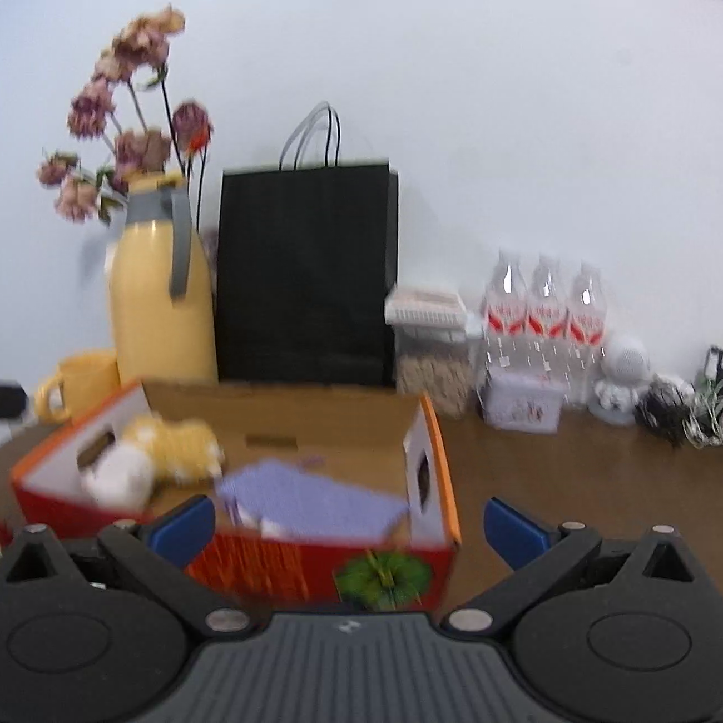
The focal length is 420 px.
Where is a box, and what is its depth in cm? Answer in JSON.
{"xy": [379, 440], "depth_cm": 44.3}
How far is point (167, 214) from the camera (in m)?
0.425
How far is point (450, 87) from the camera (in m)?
0.476
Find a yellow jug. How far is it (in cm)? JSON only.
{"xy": [159, 280], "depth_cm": 43.4}
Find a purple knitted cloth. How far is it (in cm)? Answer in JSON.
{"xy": [314, 505], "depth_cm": 33.8}
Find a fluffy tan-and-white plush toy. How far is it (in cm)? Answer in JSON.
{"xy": [153, 447], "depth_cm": 34.2}
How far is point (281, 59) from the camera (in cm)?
50.6
